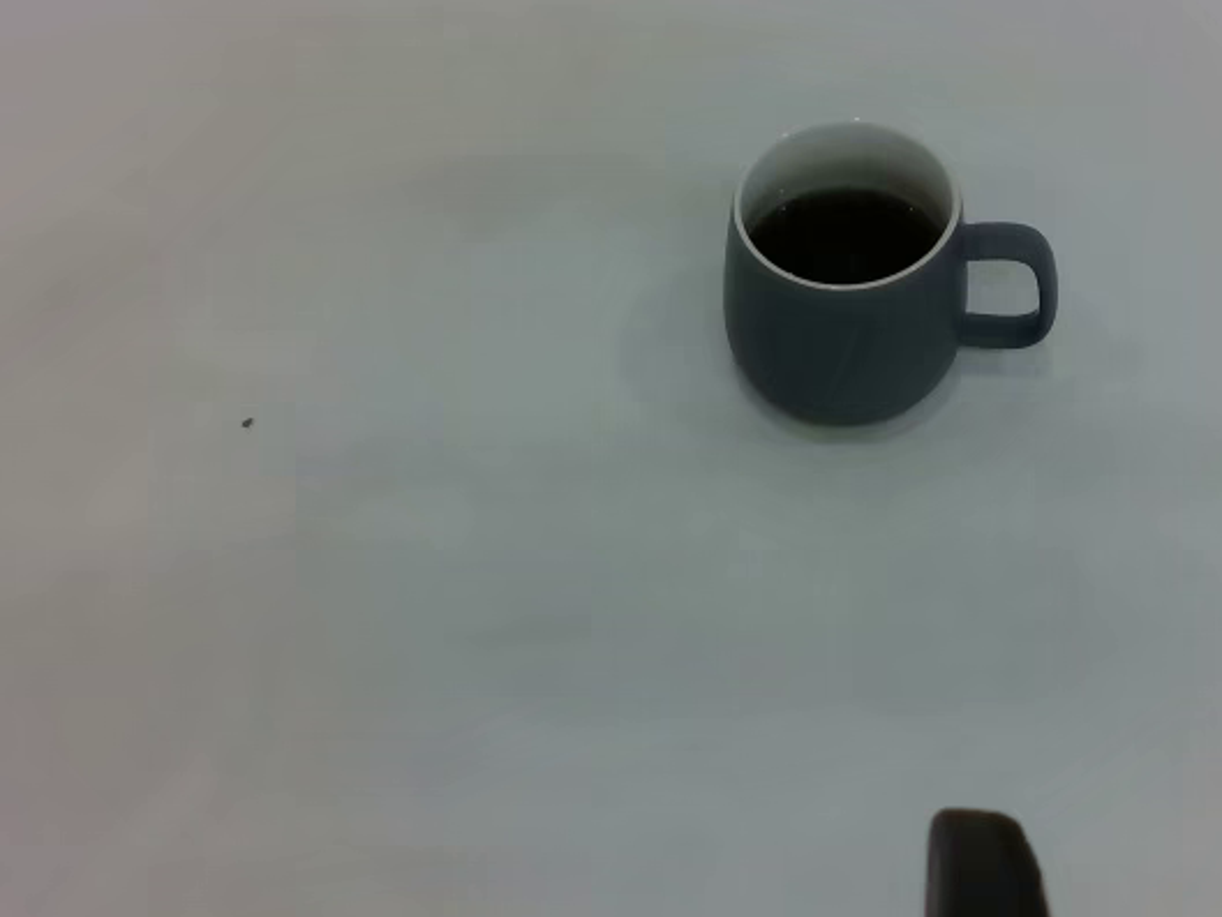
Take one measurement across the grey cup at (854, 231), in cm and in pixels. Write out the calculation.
True size ≈ 11.0 cm
Edge pixels: (801, 131), (935, 385)
Size in pixels = √((935 − 801)² + (385 − 131)²) = 287 px
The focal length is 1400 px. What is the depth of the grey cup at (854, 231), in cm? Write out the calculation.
Depth = focal length × true size / size in pixels = 1400 × 11.0 / 287 = 53.7 cm
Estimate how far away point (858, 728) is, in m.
0.493
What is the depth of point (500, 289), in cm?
59.1
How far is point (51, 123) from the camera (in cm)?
64.2
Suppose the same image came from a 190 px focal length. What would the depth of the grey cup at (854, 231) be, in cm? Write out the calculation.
Depth = focal length × true size / size in pixels = 190 × 11.0 / 287 = 7.3 cm
